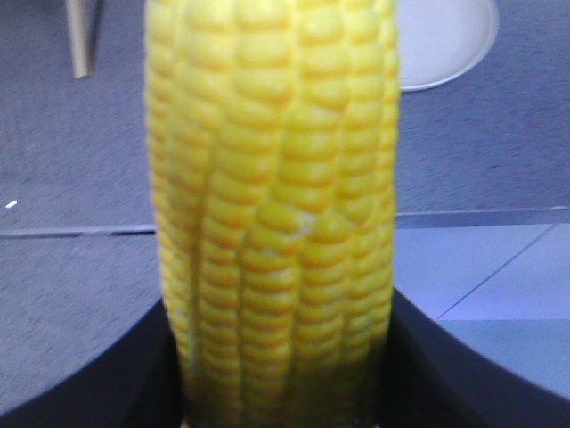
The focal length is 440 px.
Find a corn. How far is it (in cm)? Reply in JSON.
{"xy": [272, 95], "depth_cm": 7.3}
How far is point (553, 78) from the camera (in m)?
0.491
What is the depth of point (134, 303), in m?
0.447
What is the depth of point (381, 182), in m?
0.084
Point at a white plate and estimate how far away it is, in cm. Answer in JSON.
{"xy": [446, 36], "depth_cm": 52.8}
